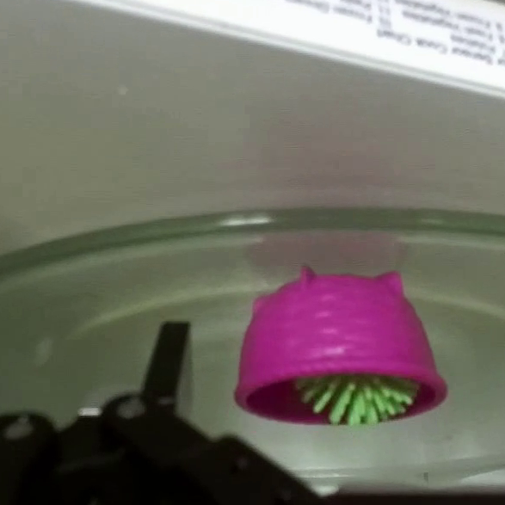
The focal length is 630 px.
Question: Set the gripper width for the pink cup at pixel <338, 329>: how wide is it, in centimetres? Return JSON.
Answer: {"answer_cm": 5.4}

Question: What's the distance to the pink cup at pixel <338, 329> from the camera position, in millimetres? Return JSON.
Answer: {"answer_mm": 172}

